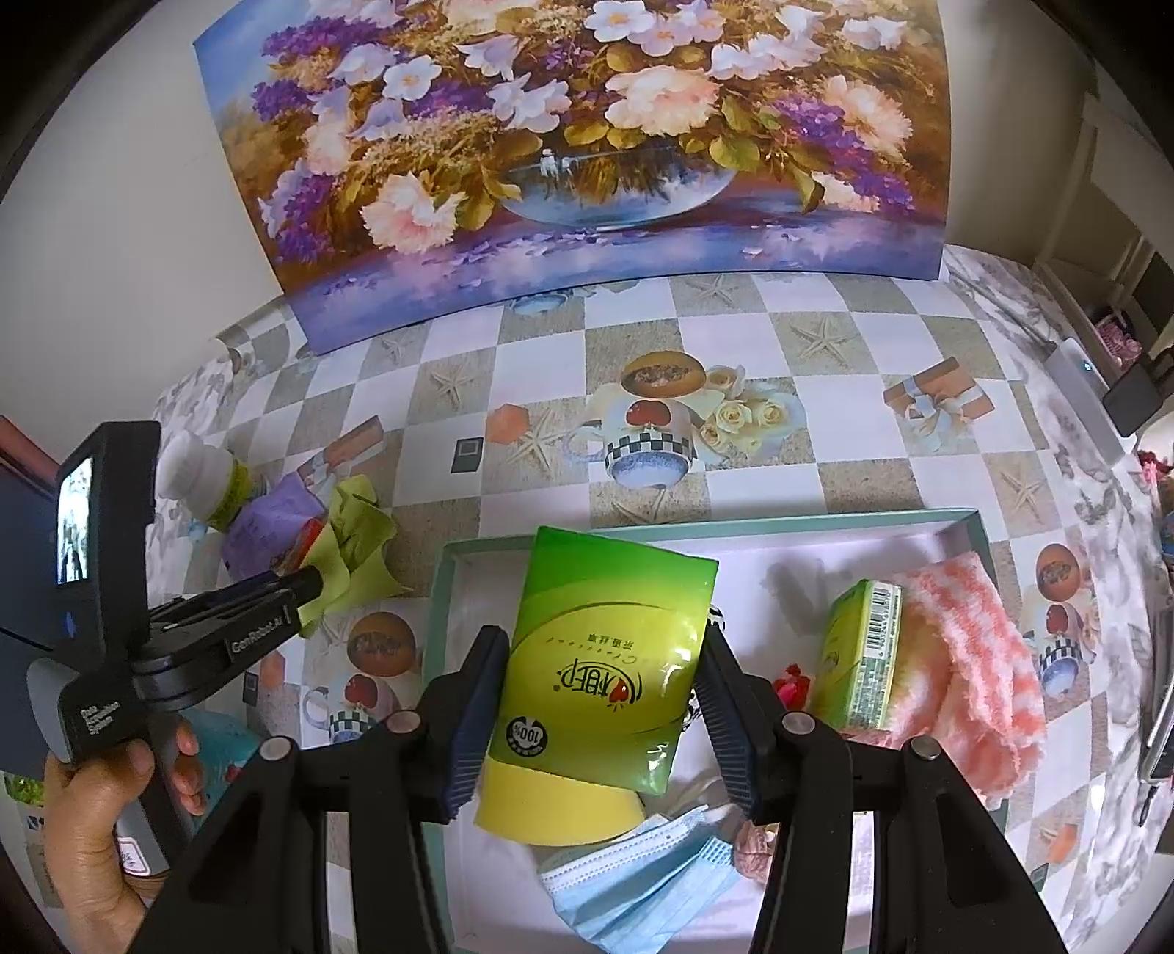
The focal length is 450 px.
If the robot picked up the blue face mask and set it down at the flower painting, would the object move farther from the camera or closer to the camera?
farther

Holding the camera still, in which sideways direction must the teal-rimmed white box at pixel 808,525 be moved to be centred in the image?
left

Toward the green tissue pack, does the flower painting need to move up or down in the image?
down

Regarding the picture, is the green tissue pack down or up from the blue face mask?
up

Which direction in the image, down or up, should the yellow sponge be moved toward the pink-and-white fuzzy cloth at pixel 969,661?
up

